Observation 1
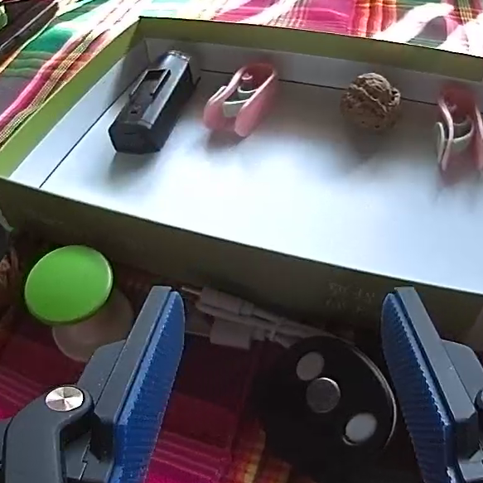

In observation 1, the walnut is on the right.
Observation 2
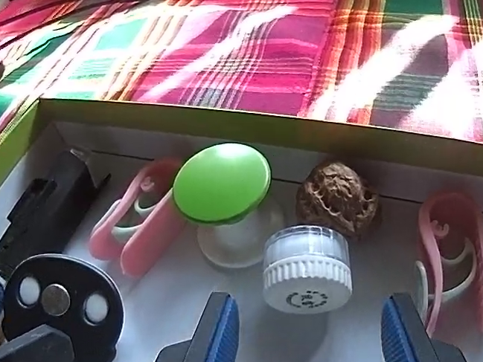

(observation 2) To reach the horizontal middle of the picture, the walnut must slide left.
